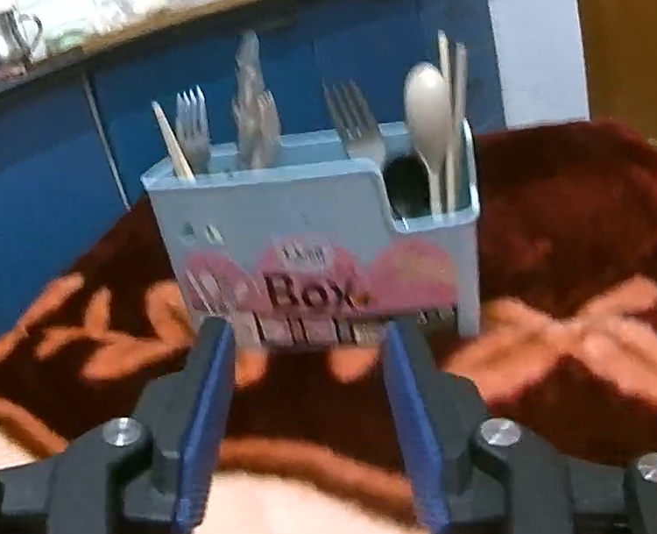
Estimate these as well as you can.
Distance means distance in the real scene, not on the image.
distance from the spot at (68, 42) to the spot at (213, 174) is roughly 93.9cm
From the lens, the spot at (68, 42) is about 102.2cm away.
The spot at (15, 69) is at a depth of 89.3cm.
distance from the spot at (350, 331) to the spot at (498, 395) is roughly 9.9cm
For the spot at (498, 395) versus the spot at (350, 331), the deeper object is the spot at (350, 331).
The camera is separated from the spot at (311, 196) by 27.7cm.
